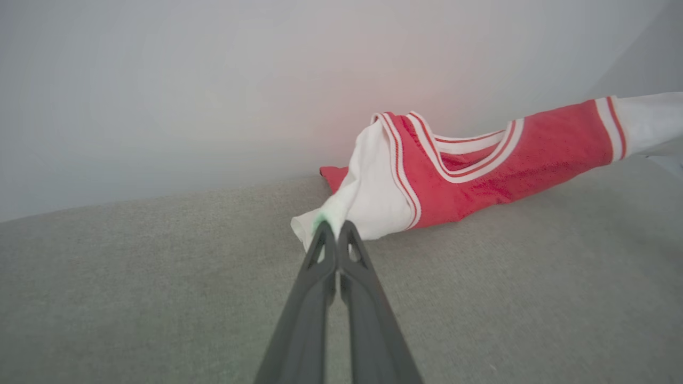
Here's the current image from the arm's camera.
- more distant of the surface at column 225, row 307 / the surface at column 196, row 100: The surface at column 196, row 100
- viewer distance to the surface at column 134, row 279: 20.6 centimeters
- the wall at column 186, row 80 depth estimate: 26.5 centimeters
